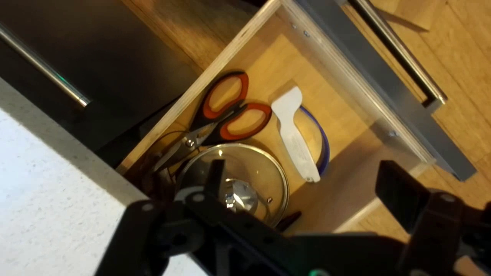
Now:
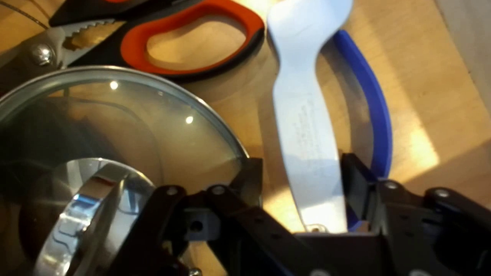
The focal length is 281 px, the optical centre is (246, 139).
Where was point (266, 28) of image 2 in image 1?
[272, 110]
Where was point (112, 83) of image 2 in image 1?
[219, 150]
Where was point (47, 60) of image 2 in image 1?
[190, 147]
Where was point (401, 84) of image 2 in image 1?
[334, 115]
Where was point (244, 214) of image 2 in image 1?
on the gripper
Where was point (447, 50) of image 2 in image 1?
[348, 97]
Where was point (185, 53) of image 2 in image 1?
[240, 126]
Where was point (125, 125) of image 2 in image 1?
[228, 163]
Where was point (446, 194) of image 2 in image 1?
on the gripper
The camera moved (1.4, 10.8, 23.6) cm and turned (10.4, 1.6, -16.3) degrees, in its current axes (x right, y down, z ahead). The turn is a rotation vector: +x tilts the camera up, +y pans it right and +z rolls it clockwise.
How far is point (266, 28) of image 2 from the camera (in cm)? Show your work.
Match in image 1: (272, 110)
Lens distortion: small
Corrected for the turn = (272, 110) rotated by (-10.4, -1.6, 16.3) degrees = (264, 168)
Shift in y = 168 - 28 = 140 px
Pixels from centre = 168 - 139 = 29 px
Depth = (focal length * move down - pixels from centre * move ahead) / shift = (281 * 10.8 - 29 * 23.6) / 140 = (3034.8 - 684.4) / 140 = 2350.4 / 140 = 16.8 cm
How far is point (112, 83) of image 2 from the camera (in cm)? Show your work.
Match in image 1: (219, 150)
Lens distortion: small
Corrected for the turn = (219, 150) rotated by (-10.4, -1.6, 16.3) degrees = (201, 192)
Shift in y = 192 - 83 = 109 px
Pixels from centre = 192 - 139 = 53 px
Depth = (focal length * move down - pixels from centre * move ahead) / shift = (281 * 10.8 - 53 * 23.6) / 109 = (3034.8 - 1250.8) / 109 = 1784 / 109 = 16.4 cm
